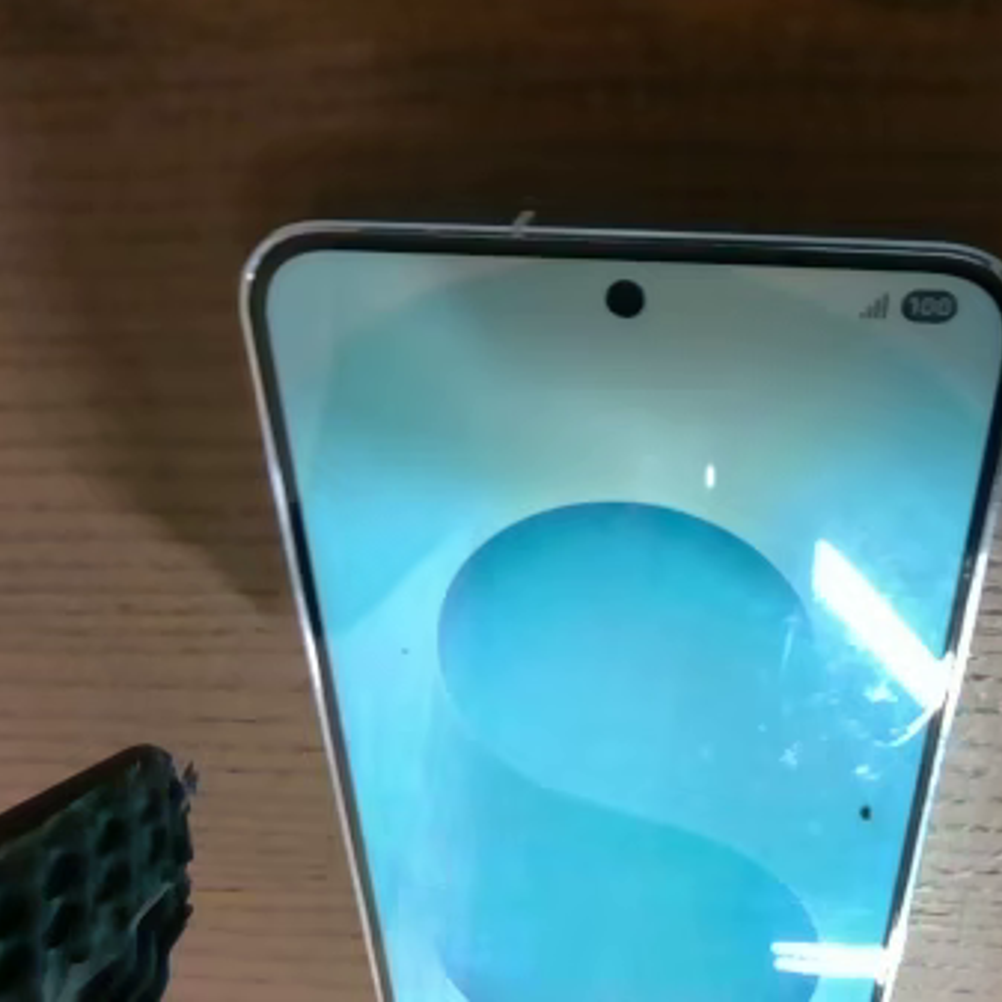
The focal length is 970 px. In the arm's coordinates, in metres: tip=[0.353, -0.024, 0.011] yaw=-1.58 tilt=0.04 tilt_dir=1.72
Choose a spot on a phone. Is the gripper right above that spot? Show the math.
Phone: pixel (637, 530)
Where the gripper would land: (640, 719)
Offset right in the picture ≈ 0.000 m
Offset up in the picture ≈ 0.024 m
Picture right, in the arm's axes = (cos(yaw), sin(yaw)) = (cos(-1.58), sin(-1.58)) = (-0.009, -1.000)
Picture up, in the arm's axes = (-sin(yaw), cos(yaw)) = (1.000, -0.009)
Move = offset right × picture right + offset up × picture up = 0.000 × (-0.009, -1.000) + 0.024 × (1.000, -0.009) = (0.024, 0.000) m
Goal = tip + move = (0.353, -0.024) + (0.024, 0.000) = (0.377, -0.024) m
Distance to move = √(0.024² + 0.000²) = 0.024 m
Lined up (within 0.02 m)? 0.024 ≥ 0.02, so no
